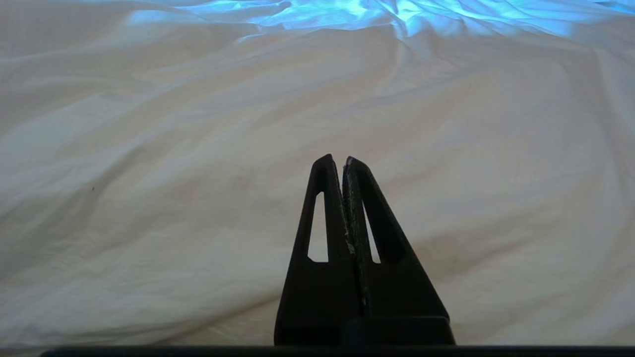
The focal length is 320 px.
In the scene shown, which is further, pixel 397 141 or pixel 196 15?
pixel 196 15

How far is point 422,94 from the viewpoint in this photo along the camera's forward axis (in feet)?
1.151

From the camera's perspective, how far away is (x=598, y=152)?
1.031 ft

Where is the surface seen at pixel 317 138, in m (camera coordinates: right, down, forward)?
(-0.002, -0.040, 0.304)

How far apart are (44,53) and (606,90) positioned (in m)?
0.658

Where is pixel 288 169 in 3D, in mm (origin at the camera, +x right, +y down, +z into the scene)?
(-27, -10, 285)

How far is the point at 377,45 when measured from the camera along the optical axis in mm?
438

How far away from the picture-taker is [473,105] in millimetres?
341

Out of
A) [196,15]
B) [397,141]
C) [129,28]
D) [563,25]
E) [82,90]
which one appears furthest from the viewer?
[563,25]

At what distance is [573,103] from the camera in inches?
13.87

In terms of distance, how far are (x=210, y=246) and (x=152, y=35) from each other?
1.046 ft

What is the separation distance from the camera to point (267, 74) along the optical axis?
0.381 metres

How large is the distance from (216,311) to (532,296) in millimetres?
250

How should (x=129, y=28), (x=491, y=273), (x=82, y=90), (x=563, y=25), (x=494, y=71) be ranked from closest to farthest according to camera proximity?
1. (x=491, y=273)
2. (x=82, y=90)
3. (x=494, y=71)
4. (x=129, y=28)
5. (x=563, y=25)

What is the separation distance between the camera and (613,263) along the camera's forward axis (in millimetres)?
255

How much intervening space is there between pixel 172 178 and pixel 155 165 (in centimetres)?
2.5

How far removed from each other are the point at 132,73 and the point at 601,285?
0.500 m

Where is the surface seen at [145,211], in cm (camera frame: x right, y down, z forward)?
(-15.4, 2.8, 28.5)

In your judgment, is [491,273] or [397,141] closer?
[491,273]

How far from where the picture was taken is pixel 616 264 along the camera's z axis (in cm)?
25.4

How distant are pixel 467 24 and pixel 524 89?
0.235 m

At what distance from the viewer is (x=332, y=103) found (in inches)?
13.39

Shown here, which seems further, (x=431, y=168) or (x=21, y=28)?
(x=21, y=28)
